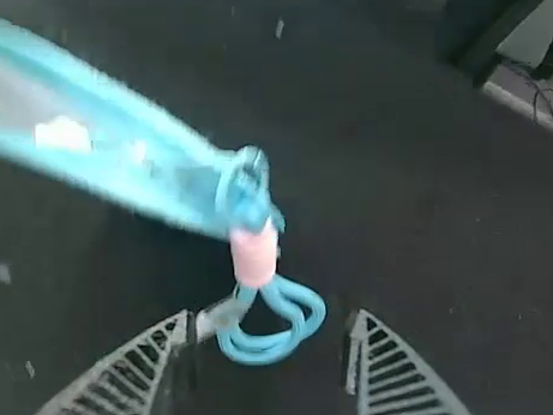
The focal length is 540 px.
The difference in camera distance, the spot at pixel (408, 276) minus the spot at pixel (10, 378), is 7.0 centimeters.
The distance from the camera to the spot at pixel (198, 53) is 40.7 centimeters.
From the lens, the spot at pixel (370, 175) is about 37.7 centimeters away.
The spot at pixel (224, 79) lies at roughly 39.9 centimeters from the camera.
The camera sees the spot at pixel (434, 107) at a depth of 41.5 centimeters.
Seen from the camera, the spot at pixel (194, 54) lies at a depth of 40.6 centimeters.
